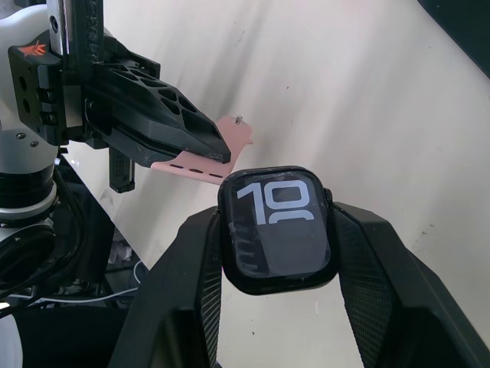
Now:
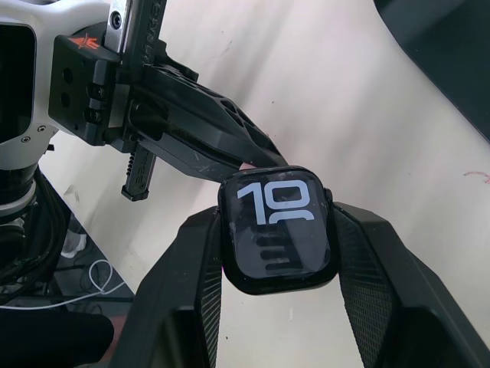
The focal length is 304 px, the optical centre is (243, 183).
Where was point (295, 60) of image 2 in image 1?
[286, 44]
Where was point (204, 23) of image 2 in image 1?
[202, 19]
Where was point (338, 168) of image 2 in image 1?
[330, 151]
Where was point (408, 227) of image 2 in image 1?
[401, 208]
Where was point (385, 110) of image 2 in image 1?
[375, 86]
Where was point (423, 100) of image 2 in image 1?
[413, 71]
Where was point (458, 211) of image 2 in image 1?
[453, 187]
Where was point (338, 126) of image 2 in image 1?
[328, 107]
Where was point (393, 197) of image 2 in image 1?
[385, 177]
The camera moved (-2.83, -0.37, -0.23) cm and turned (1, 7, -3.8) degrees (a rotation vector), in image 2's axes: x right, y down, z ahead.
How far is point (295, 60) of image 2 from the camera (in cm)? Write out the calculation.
In image 1: (286, 44)
Lens distortion: small
Corrected for the turn = (286, 44) rotated by (-1, -7, 3.8) degrees = (257, 54)
Parallax in x = 257 - 295 = -38 px
Pixels from centre = 257 - 243 = 14 px
Depth = (focal length · move right - pixels from centre · move ahead) / parallax = (304 · (-2.83) - 14 · (-0.23)) / (-38) = (-860.32 - (-3.22)) / (-38) = -857.1 / (-38) = 22.6 cm
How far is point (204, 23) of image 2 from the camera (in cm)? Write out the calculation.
In image 1: (202, 19)
Lens distortion: small
Corrected for the turn = (202, 19) rotated by (-1, -7, 3.8) degrees = (175, 19)
Parallax in x = 175 - 204 = -29 px
Pixels from centre = 175 - 243 = -68 px
Depth = (focal length · move right - pixels from centre · move ahead) / parallax = (304 · (-2.83) - (-68) · (-0.23)) / (-29) = (-860.32 - 15.64) / (-29) = -875.96 / (-29) = 30.2 cm
